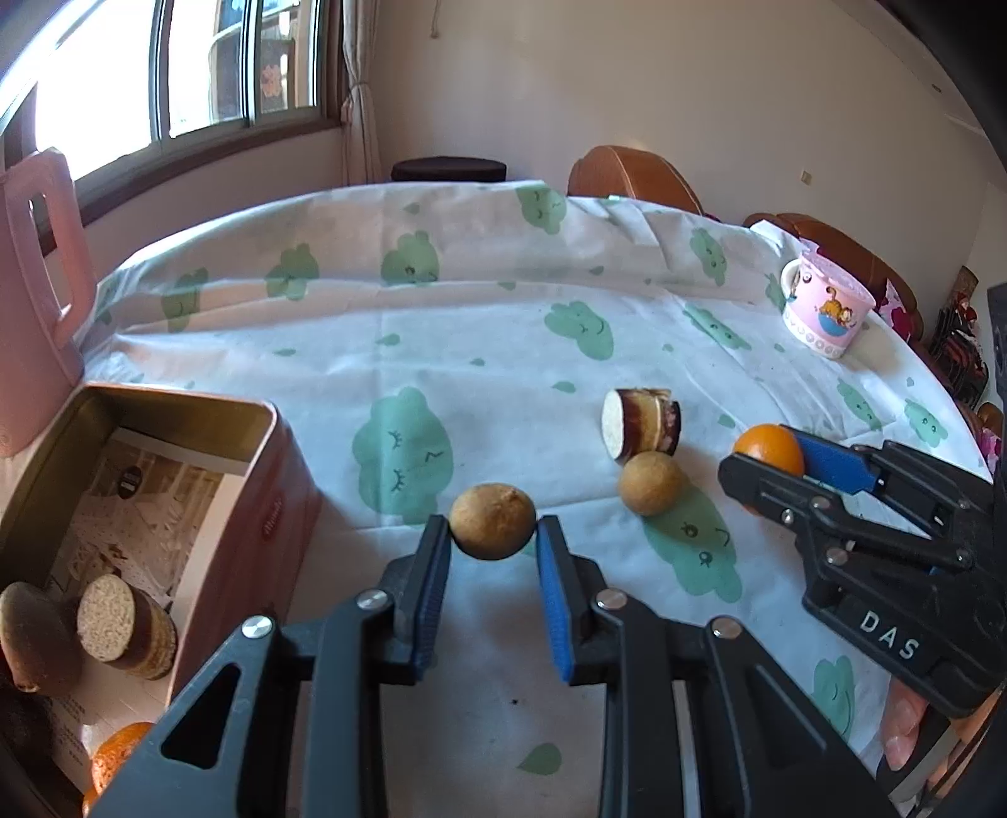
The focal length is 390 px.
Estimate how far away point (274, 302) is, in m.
0.223
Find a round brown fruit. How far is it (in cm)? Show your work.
Position in the image: (491, 518)
Endpoints: (449, 521), (535, 521)
Apparent span = 535 - 449 = 86 px
Real span ≈ 2.6 cm
Distance from the camera = focal length · real span / apparent span = 390 · 2.6 / 86 = 11.8 cm
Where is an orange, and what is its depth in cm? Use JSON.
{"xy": [771, 444], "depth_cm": 12.5}
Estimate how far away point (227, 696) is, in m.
0.046
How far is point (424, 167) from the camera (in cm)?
153.5
